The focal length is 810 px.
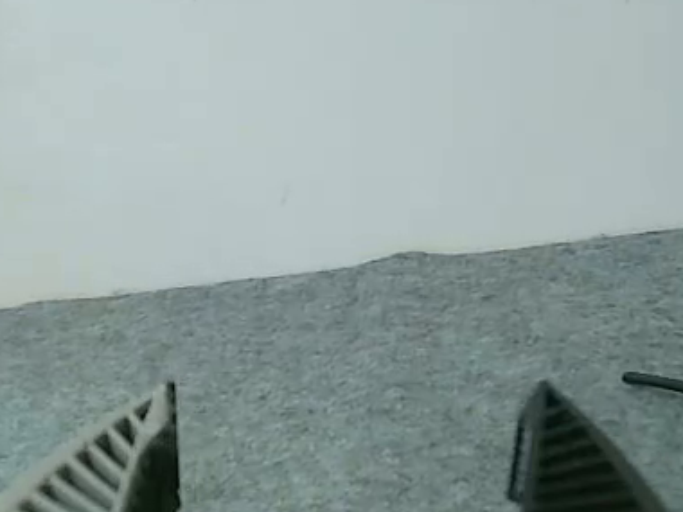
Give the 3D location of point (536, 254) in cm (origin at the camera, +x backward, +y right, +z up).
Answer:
(-46.3, 10.8, 0.1)

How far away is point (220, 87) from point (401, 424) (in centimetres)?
21.4

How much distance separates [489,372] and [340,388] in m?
0.069

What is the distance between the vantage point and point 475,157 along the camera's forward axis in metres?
0.442

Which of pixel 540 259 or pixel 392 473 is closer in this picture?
pixel 392 473

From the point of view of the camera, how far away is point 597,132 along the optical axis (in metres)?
0.425

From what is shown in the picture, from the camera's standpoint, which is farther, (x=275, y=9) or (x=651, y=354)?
(x=275, y=9)

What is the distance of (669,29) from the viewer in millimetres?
396

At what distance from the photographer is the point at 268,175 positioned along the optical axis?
469mm

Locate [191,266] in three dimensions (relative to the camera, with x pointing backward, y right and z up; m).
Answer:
(-0.508, -0.095, -0.007)

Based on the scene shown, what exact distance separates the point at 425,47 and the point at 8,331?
309 mm

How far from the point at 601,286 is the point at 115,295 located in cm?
29.8

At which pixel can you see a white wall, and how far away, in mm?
[320, 49], 429 mm

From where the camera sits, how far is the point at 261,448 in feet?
1.174

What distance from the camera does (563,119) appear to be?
424 millimetres

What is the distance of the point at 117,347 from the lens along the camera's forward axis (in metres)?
0.459

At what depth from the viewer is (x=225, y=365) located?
1.385 ft
